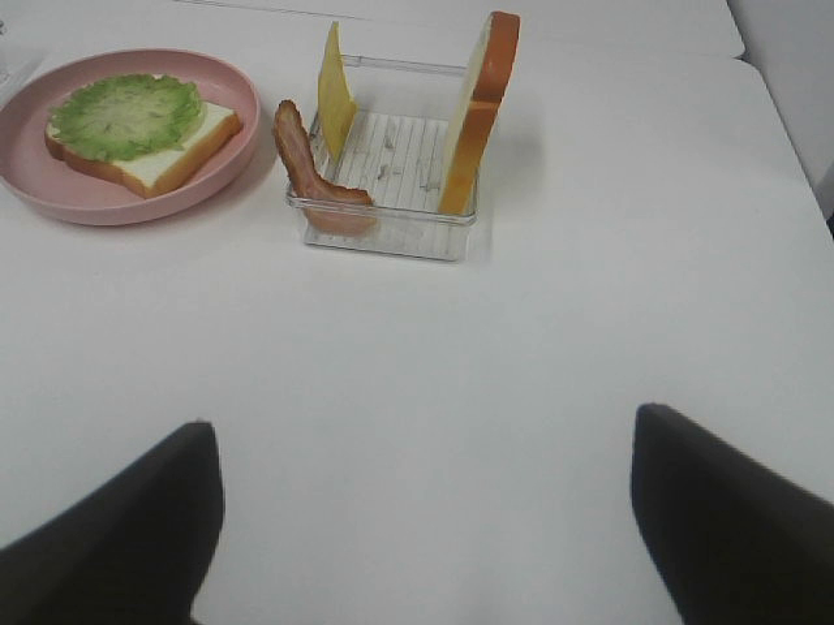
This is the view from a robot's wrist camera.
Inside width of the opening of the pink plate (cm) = 19.7
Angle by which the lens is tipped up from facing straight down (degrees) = 38
